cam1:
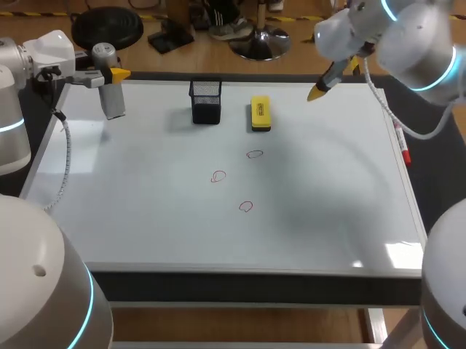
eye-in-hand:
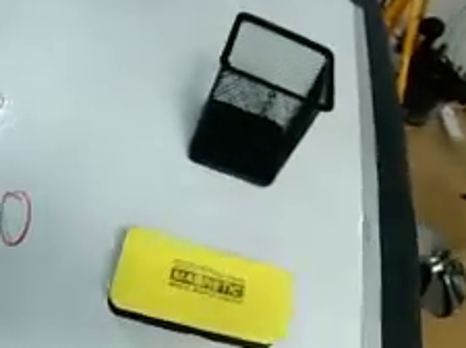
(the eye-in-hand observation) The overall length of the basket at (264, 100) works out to 12 cm.
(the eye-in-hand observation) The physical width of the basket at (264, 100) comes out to 7 cm.
